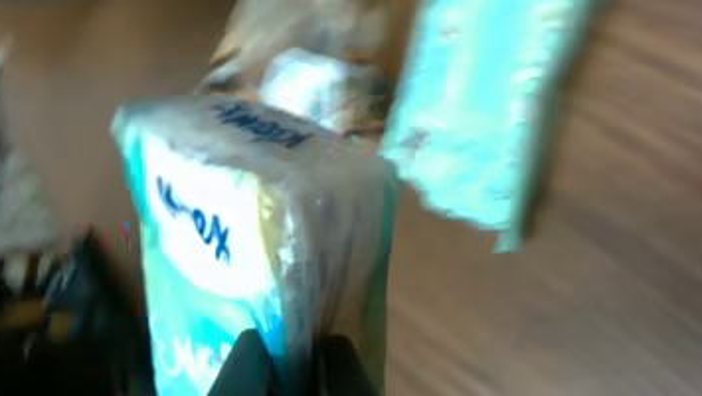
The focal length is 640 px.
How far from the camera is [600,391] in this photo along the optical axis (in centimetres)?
26.5

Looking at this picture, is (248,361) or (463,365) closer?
(248,361)

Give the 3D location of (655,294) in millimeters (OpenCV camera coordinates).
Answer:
(112, 35, 248)

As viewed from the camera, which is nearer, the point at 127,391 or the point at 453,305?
the point at 453,305

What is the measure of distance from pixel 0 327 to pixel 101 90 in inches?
9.78

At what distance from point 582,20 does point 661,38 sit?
3.2 centimetres

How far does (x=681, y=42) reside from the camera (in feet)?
0.772

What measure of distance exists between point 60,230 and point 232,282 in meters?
0.668

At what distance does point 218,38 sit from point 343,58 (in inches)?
6.92

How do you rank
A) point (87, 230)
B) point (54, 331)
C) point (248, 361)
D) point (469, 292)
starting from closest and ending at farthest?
point (248, 361) → point (469, 292) → point (54, 331) → point (87, 230)

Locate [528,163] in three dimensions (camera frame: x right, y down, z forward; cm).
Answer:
(7.3, -1.5, 26.9)

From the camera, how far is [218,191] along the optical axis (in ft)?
0.325

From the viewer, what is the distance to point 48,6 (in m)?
0.728

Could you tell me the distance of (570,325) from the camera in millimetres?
272

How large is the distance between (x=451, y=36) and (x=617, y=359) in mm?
145

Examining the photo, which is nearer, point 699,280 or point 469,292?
point 699,280

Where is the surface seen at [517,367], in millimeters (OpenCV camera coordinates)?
(72, 73, 292)

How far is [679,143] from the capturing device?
9.37 inches

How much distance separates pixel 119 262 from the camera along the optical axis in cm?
58.5

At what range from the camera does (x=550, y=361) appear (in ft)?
0.918

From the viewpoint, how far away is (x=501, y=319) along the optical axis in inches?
11.67

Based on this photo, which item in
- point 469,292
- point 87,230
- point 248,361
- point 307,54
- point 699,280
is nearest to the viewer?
point 248,361

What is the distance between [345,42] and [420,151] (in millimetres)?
68
